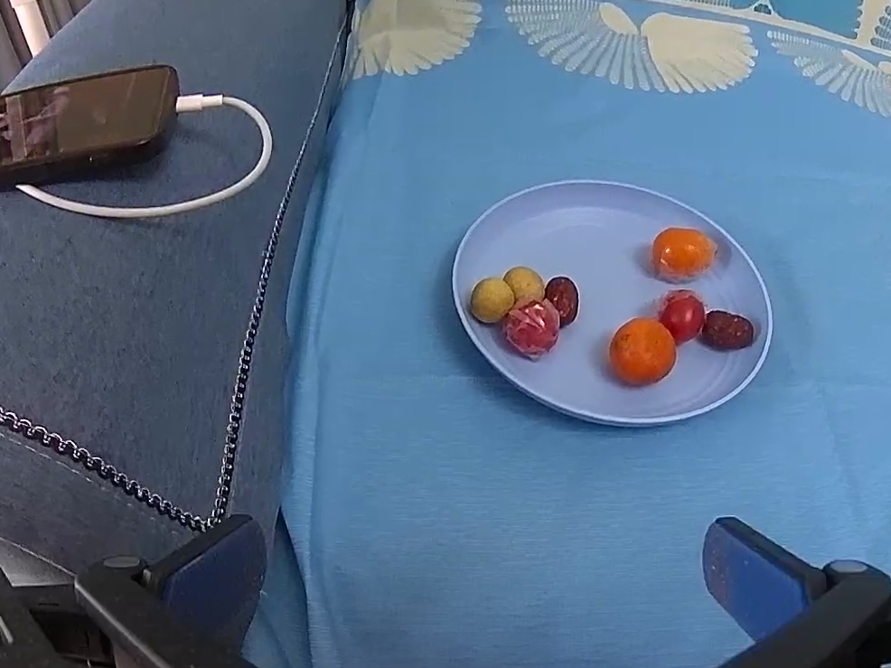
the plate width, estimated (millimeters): 199
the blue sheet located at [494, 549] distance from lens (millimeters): 323
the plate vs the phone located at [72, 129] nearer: phone
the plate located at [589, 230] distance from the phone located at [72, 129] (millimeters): 328
